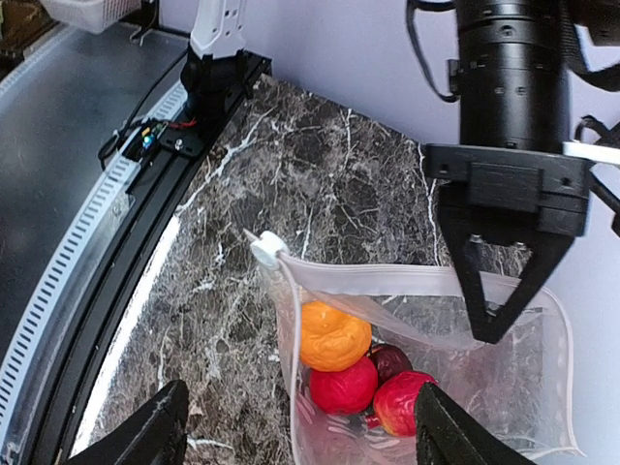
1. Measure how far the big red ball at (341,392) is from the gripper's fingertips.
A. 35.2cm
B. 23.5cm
B.
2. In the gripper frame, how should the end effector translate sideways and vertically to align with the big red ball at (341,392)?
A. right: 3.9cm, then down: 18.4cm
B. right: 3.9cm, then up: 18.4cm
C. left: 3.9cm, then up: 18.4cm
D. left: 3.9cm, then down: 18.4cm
A.
